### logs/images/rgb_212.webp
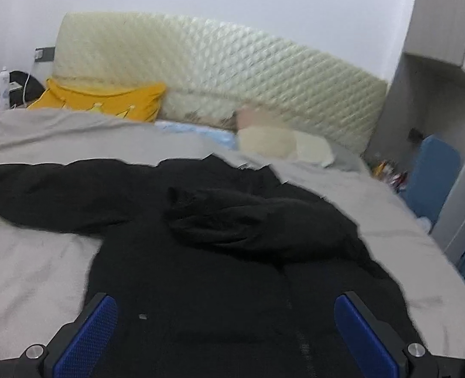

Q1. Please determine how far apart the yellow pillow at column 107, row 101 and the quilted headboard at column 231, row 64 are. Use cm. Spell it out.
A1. Fifty-six centimetres

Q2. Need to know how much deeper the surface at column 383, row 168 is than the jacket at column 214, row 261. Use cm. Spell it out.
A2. Ninety-five centimetres

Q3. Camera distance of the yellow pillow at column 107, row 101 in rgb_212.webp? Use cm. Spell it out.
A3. Ninety-seven centimetres

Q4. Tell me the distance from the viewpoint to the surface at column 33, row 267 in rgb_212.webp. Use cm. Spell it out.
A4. Thirty-three centimetres

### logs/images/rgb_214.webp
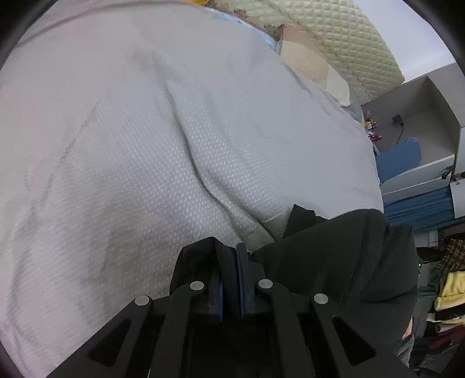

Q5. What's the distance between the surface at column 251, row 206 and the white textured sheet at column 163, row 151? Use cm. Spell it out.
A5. Thirteen centimetres

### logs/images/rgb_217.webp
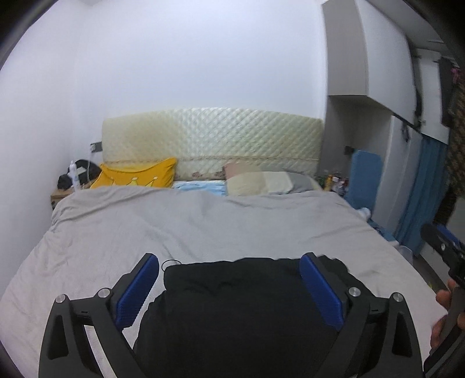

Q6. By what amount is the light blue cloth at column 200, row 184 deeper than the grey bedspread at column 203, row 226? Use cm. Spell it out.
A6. Forty-one centimetres

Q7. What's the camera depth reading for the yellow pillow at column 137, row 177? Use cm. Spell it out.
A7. One hundred five centimetres

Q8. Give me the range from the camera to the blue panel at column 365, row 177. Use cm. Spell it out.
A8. Ninety-six centimetres

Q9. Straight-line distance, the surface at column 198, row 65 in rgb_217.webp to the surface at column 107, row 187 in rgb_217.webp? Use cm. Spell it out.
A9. One hundred one centimetres

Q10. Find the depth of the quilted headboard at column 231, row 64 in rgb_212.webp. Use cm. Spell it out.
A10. One hundred ten centimetres

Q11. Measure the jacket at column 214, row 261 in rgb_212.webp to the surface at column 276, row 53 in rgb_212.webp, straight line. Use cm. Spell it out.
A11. One hundred five centimetres

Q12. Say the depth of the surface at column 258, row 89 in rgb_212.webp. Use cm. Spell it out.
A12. One hundred sixteen centimetres

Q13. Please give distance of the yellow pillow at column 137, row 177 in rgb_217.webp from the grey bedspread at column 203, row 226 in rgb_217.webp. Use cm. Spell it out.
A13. Sixty-four centimetres

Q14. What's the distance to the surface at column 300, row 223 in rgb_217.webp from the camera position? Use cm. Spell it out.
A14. Seventy-six centimetres

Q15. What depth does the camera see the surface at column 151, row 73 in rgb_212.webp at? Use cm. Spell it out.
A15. One hundred eight centimetres

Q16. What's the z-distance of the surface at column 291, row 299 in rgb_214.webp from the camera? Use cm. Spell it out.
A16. Seven centimetres

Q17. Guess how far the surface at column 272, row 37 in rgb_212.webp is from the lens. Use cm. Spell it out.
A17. One hundred five centimetres

